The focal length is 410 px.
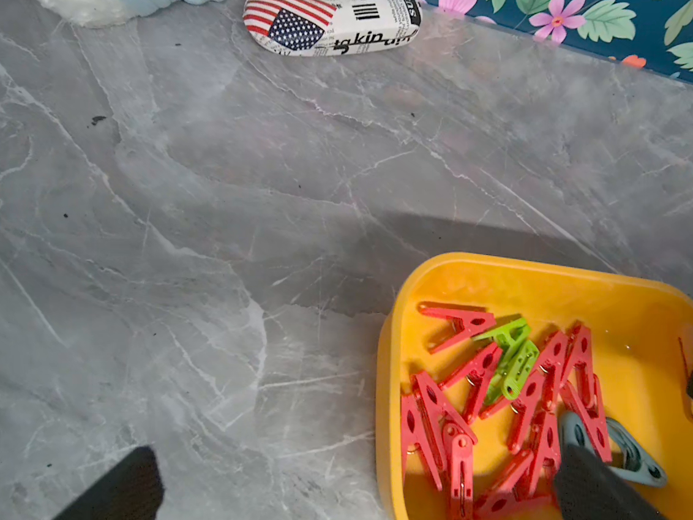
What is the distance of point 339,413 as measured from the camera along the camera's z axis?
0.268 metres

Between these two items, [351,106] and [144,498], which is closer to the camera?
[144,498]

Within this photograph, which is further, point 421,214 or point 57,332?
point 421,214

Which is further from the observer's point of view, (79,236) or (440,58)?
(440,58)

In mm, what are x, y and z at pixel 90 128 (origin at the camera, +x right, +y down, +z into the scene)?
(-176, -87, 290)

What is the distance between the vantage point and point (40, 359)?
24.2 cm

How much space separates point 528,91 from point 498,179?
0.120 metres

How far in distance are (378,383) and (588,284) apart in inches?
6.12

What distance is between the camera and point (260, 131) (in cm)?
31.9

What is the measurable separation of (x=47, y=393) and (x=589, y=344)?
355 millimetres

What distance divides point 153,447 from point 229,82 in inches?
9.68

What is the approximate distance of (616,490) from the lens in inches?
3.00

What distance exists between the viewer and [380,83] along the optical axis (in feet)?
1.198

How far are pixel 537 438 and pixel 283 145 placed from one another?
0.883ft

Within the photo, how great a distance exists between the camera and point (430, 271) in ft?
0.805

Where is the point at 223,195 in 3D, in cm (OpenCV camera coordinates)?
(-8.7, -4.4, 29.6)

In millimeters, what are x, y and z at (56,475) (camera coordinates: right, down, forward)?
(-150, 104, 228)

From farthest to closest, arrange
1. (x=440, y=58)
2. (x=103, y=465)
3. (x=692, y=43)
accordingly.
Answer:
1. (x=692, y=43)
2. (x=440, y=58)
3. (x=103, y=465)

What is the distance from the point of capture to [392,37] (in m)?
0.364

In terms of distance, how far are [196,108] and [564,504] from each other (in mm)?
317

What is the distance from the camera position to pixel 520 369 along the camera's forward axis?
0.927ft

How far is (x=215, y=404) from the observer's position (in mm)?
254

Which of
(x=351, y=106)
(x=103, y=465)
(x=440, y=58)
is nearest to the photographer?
(x=103, y=465)
